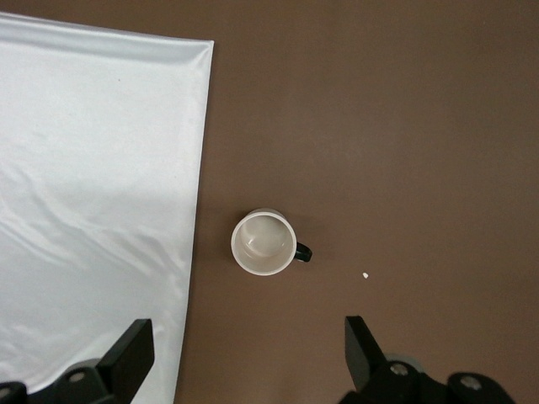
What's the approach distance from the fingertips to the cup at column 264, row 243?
390 millimeters.
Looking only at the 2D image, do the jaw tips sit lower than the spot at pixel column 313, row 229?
Yes.
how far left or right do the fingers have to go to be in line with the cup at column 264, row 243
Right: 3 millimeters.
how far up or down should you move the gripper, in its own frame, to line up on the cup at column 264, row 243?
Down: 54 millimeters.
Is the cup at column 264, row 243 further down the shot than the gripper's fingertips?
No.
